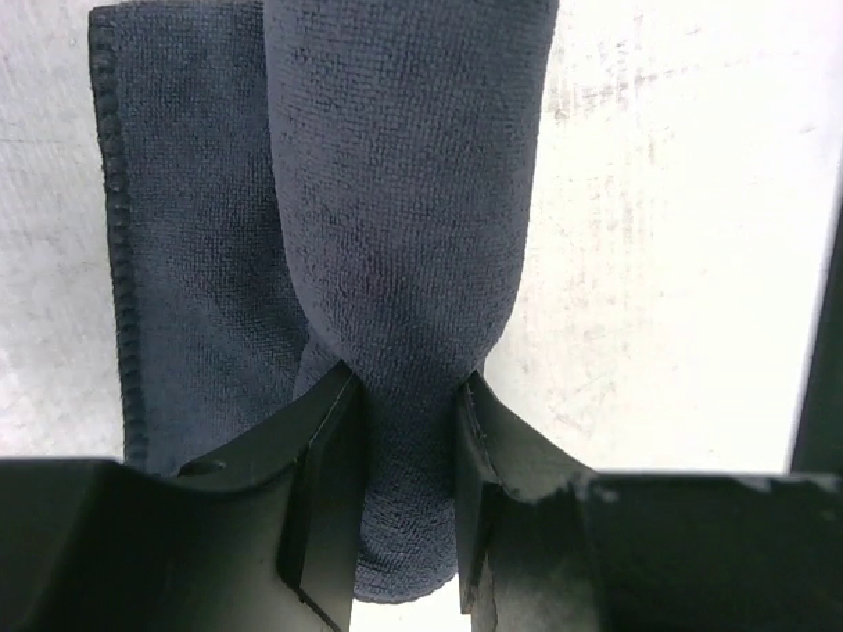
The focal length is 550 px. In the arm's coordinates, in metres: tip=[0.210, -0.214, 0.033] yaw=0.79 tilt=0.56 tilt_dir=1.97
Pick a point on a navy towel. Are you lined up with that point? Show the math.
Navy towel: at (408, 69)
Going straight down, the gripper lands at: (410, 368)
Offset right in the picture ≈ -0.004 m
Offset up in the picture ≈ 0.074 m
Picture right, in the arm's axes = (cos(yaw), sin(yaw)) = (cos(0.79), sin(0.79)) = (0.704, 0.710)
Picture up, in the arm's axes = (-sin(yaw), cos(yaw)) = (-0.710, 0.704)
Move = offset right * picture right + offset up * picture up = -0.004 * (0.704, 0.710) + 0.074 * (-0.710, 0.704) = (-0.055, 0.049) m
Target = tip + move = (0.210, -0.214) + (-0.055, 0.049) = (0.155, -0.165) m
Length of the move = sqrt((-0.055)^2 + 0.049^2) = 0.074 m
Lined up (within 0.02 m)? 0.074 >= 0.02, so no
